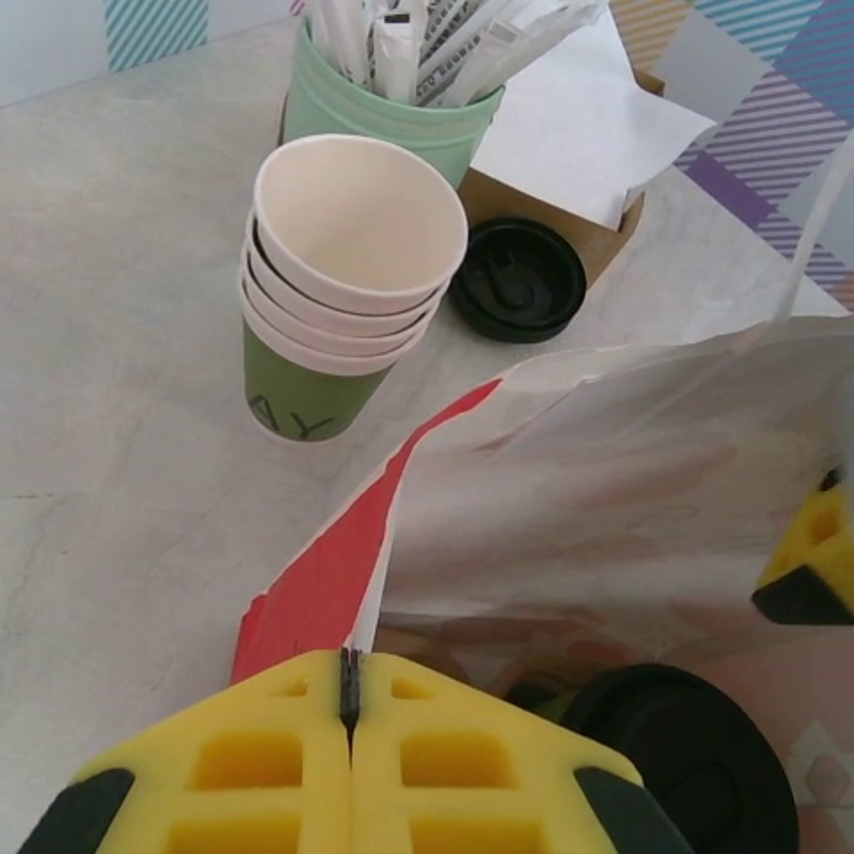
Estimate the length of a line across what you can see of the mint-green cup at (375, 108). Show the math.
Actual size ≈ 10.0 cm
Edges: (291, 81), (479, 143)
Size in pixels = √((479 − 291)² + (143 − 81)²) = 198 px
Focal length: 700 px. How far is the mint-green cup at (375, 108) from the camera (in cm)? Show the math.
Distance from the camera = focal length × actual size / size in pixels = 700 × 10.0 / 198 = 35.4 cm
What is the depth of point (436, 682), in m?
0.081
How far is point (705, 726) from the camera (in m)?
0.234
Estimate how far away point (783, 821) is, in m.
0.226
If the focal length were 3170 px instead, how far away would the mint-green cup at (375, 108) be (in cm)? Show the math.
Distance from the camera = focal length × actual size / size in pixels = 3170 × 10.0 / 198 = 160.1 cm
